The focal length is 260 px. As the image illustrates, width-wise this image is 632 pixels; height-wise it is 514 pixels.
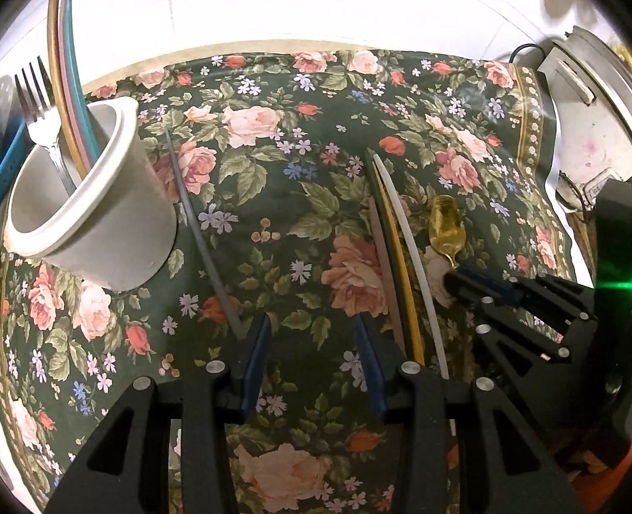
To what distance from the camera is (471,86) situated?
0.766ft

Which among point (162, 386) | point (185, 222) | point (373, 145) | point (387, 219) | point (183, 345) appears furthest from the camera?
point (373, 145)

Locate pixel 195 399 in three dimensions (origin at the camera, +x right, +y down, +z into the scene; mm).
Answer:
(-35, 42, 60)

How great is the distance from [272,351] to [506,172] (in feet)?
1.108

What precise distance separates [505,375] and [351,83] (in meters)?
0.305

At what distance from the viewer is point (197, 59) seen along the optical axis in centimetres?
20.4

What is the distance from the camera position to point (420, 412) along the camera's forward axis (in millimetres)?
56

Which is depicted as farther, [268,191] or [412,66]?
[412,66]

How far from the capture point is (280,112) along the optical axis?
0.679 feet

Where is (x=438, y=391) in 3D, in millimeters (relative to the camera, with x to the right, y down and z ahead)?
(37, 41, 63)

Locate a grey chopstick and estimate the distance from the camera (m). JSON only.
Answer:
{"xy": [197, 239], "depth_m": 0.158}

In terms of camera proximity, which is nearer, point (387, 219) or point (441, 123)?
point (387, 219)

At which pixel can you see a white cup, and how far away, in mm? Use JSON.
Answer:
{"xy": [105, 219], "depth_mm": 81}

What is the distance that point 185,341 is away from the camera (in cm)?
13.5

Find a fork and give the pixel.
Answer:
[45, 129]

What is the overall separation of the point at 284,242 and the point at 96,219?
0.381 ft

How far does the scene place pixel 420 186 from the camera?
0.660ft

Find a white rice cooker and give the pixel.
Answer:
[591,125]

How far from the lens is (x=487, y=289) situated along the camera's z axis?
0.446 feet

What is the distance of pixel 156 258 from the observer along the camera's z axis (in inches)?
5.41

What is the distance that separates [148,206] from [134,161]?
3.1 cm
